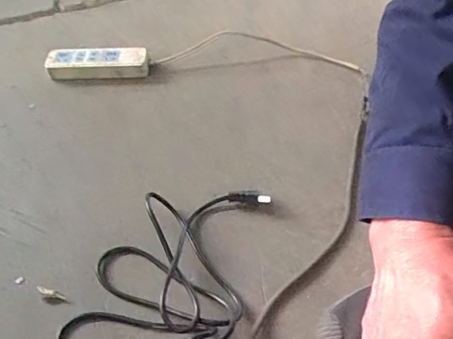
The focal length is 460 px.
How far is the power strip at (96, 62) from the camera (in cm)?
81.6
